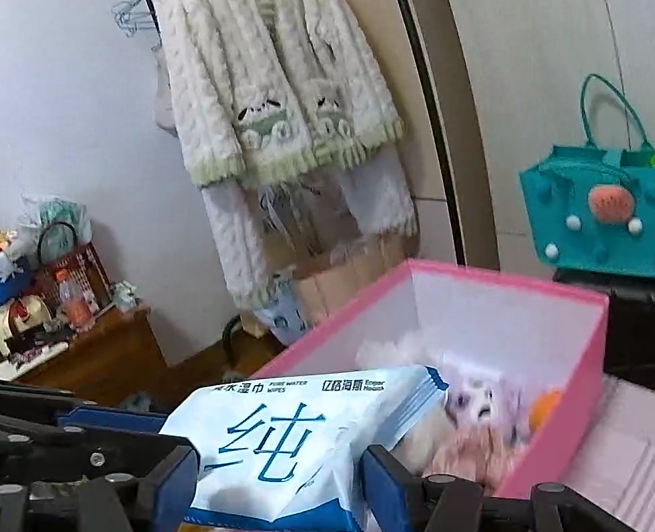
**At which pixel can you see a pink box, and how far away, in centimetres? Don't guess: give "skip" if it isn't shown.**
(x=596, y=350), 32.8 cm

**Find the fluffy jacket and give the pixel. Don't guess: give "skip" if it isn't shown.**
(x=274, y=68)

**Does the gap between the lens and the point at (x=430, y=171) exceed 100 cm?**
Yep.

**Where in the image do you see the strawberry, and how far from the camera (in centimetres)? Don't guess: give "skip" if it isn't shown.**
skip

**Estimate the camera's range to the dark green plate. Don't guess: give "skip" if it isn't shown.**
skip

